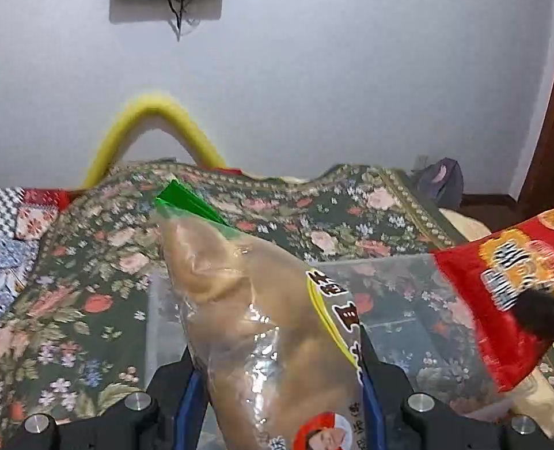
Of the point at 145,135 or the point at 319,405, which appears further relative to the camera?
the point at 145,135

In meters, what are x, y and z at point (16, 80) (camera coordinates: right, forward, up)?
(-1.002, 1.008, 0.575)

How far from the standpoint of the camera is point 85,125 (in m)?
1.198

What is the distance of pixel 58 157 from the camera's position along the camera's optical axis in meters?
1.223

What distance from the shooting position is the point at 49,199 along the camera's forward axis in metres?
0.707

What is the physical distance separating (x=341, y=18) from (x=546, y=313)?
1.407m

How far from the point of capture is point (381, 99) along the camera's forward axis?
1.461 meters

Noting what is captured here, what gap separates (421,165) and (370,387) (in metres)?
1.811

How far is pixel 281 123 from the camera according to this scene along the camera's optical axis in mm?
1418

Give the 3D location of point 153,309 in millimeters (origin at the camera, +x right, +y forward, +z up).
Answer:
(-81, 216, -54)

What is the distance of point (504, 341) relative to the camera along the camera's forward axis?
0.133 m

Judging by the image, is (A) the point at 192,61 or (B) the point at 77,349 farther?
(A) the point at 192,61

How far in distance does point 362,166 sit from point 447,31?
1.195 metres

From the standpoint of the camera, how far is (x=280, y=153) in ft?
4.893

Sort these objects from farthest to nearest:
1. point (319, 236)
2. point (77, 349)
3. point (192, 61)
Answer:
point (192, 61), point (319, 236), point (77, 349)

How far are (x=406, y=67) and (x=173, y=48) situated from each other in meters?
0.989

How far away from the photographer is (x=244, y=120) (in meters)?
1.375

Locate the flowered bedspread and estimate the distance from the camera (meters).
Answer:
(61, 276), 0.366 meters
